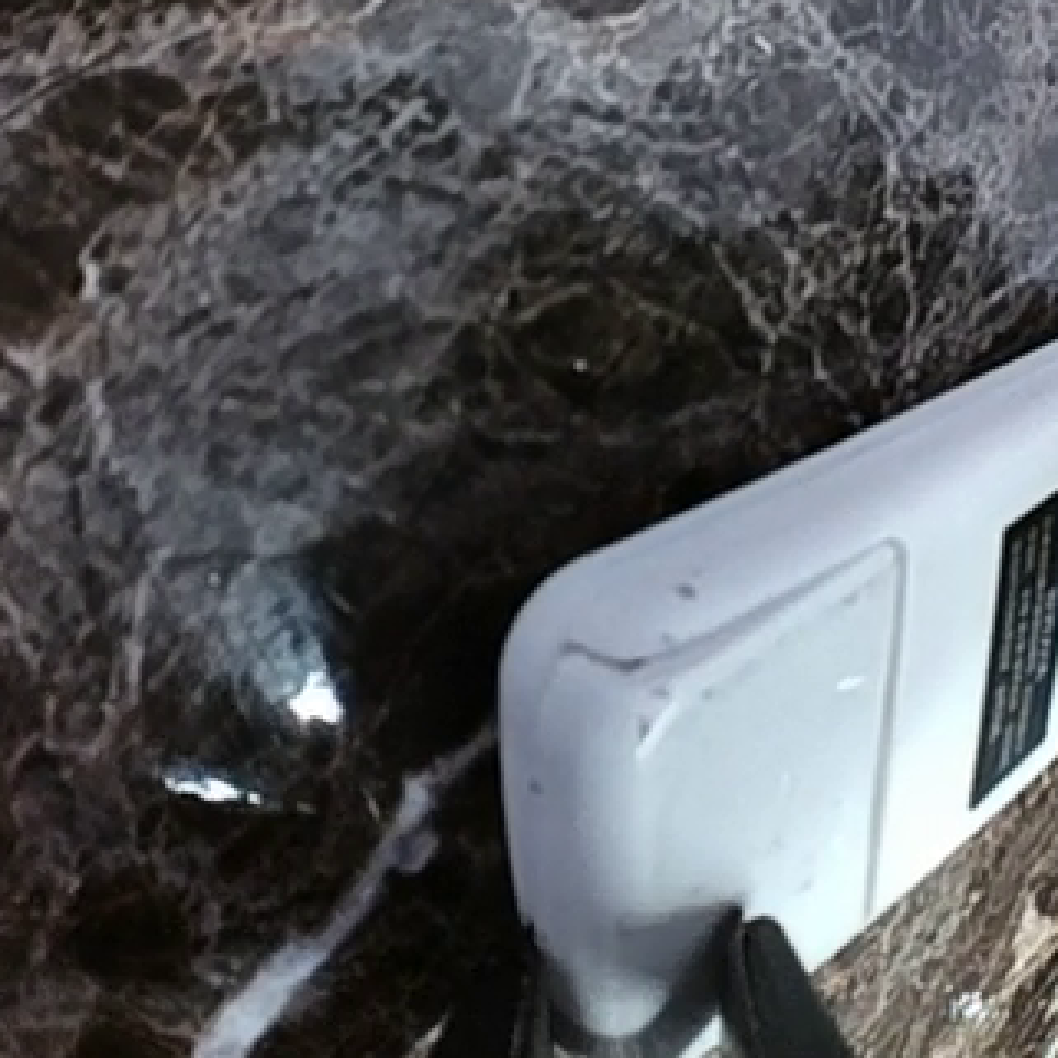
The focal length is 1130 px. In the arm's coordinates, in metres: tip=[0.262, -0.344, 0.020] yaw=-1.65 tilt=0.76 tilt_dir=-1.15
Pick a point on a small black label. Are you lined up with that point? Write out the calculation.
Small black label: at (1039, 545)
Where the gripper would land, going straight down: (557, 916)
Error right in the image ≈ 0.050 m
Error up in the image ≈ 0.032 m
Image right, in the arm's axes = (cos(yaw), sin(yaw)) = (cos(-1.65), sin(-1.65)) = (-0.079, -0.997)
Image up, in the arm's axes = (-sin(yaw), cos(yaw)) = (0.997, -0.079)
Move = error right × image right + error up × image up = 0.050 × (-0.079, -0.997) + 0.032 × (0.997, -0.079) = (0.028, -0.052) m
Goal = tip + move = (0.262, -0.344) + (0.028, -0.052) = (0.290, -0.396) m
Length of the move = √(0.028² + (-0.052)²) = 0.059 m
Lined up (within 0.02 m)? 0.059 ≥ 0.02, so no
